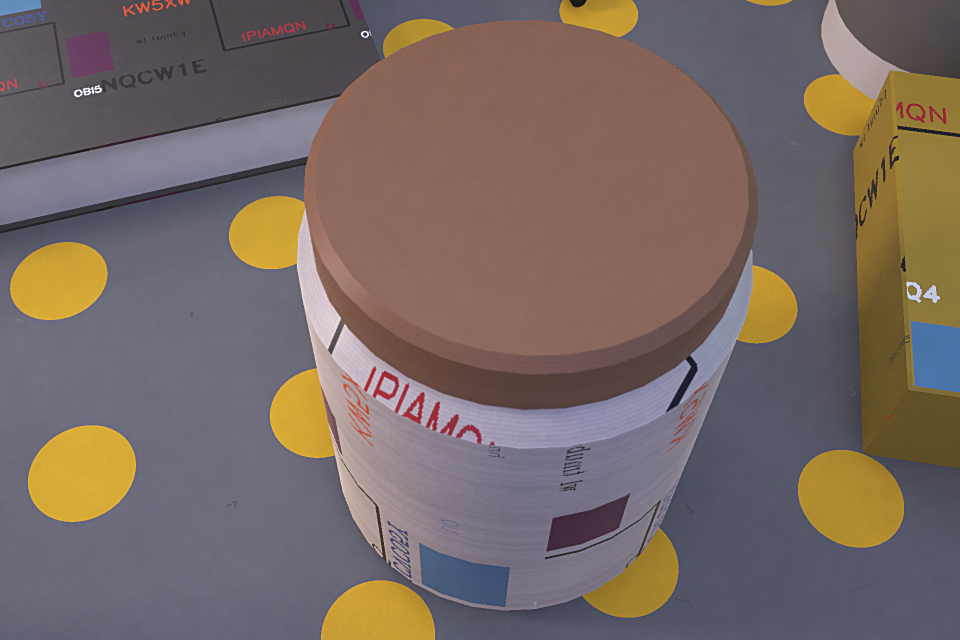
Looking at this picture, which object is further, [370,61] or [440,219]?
[370,61]

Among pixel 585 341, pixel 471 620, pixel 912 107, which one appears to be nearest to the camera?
pixel 585 341

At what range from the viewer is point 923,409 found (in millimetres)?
250

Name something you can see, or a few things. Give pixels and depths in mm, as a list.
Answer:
- jar [521,301]: 166 mm

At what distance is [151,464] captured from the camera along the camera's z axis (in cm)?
26.7

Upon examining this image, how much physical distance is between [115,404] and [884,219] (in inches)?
7.87

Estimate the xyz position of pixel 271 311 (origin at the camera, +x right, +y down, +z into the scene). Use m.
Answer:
(-0.055, -0.002, 0.291)

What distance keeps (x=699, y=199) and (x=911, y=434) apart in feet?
0.378

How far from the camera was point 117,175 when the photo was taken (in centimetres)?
30.2

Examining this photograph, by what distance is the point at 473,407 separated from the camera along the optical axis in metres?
0.175

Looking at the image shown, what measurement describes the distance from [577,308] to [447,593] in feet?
0.326

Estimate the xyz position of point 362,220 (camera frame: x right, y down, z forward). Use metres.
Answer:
(-0.019, -0.016, 0.174)

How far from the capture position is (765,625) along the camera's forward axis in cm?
24.8

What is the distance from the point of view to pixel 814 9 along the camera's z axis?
35.8 cm

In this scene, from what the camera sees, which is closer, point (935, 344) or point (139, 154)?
point (935, 344)

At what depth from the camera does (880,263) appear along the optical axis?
28.0cm

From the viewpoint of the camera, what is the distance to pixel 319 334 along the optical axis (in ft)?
0.609

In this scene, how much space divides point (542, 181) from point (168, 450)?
136 millimetres
